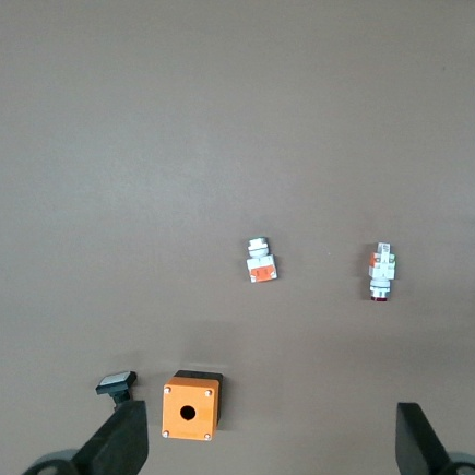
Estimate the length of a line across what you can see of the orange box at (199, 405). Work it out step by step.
Real size ≈ 7.9 cm
Endpoints: (163, 403), (219, 407)
Size in the image = sqrt((219 - 163)^2 + (407 - 403)^2) = 56 px
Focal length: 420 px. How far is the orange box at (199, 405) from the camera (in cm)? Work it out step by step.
Depth = focal length * real size / size in the image = 420 * 7.9 / 56 = 59.2 cm
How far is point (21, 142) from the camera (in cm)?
62.1
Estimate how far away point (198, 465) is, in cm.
66.3
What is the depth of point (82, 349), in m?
0.648
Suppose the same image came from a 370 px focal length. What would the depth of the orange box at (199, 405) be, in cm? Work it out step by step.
Depth = focal length * real size / size in the image = 370 * 7.9 / 56 = 52.2 cm
